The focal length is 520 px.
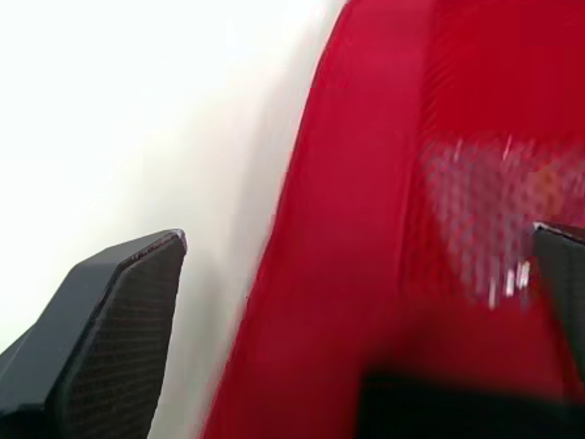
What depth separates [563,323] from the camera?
0.290ft

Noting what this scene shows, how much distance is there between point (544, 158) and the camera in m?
0.115

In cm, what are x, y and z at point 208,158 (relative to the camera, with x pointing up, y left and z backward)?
(1.7, 2.3, -14.1)

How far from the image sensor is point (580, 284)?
8.3 cm

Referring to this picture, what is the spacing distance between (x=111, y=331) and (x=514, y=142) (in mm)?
96

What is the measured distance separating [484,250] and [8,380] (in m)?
0.086

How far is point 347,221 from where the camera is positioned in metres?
0.111

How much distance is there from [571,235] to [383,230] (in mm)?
36

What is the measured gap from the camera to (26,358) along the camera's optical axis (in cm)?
6.1

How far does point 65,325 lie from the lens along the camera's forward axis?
65 millimetres

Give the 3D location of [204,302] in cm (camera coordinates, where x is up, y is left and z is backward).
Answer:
(-1.7, 1.7, -10.4)

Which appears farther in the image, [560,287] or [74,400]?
[560,287]

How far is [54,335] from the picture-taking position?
64 mm

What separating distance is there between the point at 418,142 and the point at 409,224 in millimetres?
22

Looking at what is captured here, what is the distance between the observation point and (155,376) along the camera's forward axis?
86 millimetres

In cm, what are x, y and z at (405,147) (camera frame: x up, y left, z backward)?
(1.7, -2.7, -12.0)

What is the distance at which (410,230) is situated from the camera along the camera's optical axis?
0.110 meters

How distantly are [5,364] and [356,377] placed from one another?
0.169 ft

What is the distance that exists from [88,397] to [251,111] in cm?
10.2
